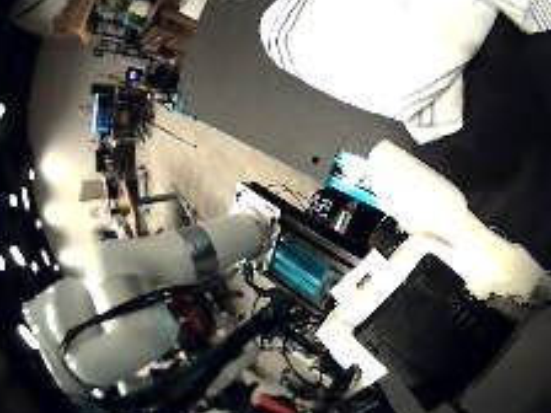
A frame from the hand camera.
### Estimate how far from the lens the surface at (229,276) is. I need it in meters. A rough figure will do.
0.40 m

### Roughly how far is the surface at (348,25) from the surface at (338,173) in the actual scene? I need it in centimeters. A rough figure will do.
18 cm

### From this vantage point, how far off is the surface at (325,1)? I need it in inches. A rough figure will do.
6 in

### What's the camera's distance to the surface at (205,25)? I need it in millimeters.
347 mm

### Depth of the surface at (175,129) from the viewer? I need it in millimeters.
2327 mm

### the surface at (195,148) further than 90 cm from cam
Yep

